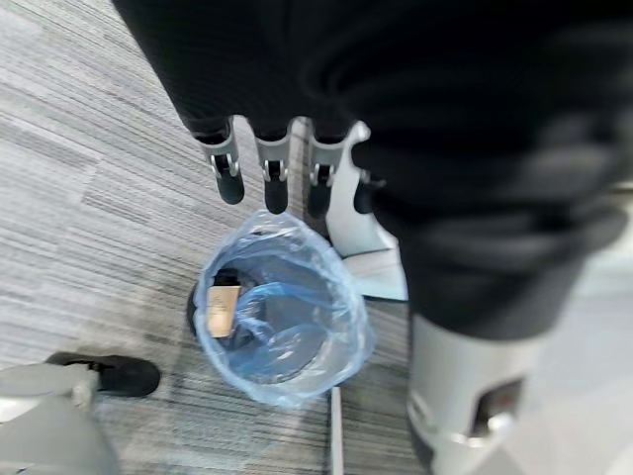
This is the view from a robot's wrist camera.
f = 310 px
Pick the nearer of pixel (x=250, y=121) and pixel (x=135, y=360).
Pixel (x=250, y=121)
Camera distance of pixel (x=226, y=177)?
165 mm
depth check: pixel (x=46, y=234) vs pixel (x=183, y=57), which is farther
Pixel (x=46, y=234)
